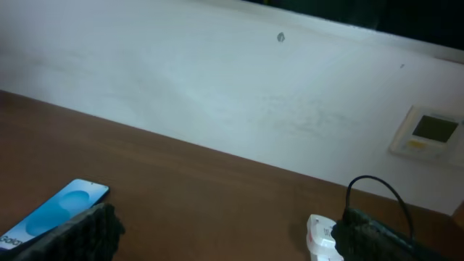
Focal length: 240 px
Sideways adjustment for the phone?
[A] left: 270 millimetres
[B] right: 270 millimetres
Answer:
[A] left: 270 millimetres
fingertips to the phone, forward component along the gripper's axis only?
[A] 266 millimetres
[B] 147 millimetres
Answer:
[A] 266 millimetres
